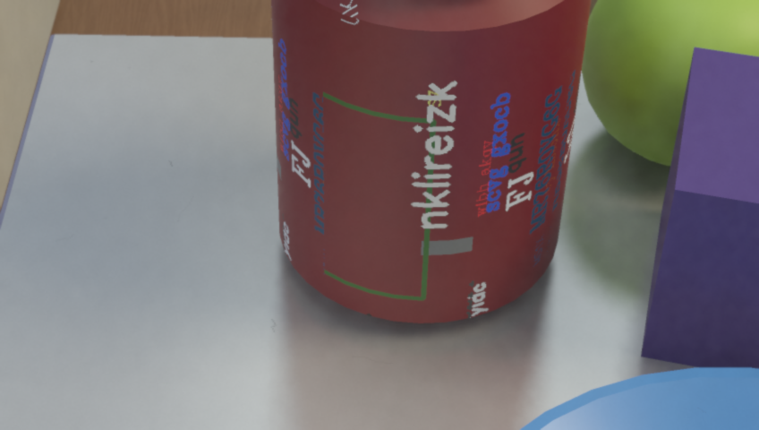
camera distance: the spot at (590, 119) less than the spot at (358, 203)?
no
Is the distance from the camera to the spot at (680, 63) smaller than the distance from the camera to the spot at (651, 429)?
no
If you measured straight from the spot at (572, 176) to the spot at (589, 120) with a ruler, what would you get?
roughly 27 mm
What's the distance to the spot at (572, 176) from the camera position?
roughly 436 mm
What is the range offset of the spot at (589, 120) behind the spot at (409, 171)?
roughly 106 mm
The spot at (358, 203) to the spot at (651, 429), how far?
roughly 87 mm
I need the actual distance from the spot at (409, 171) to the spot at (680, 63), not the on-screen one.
roughly 94 mm
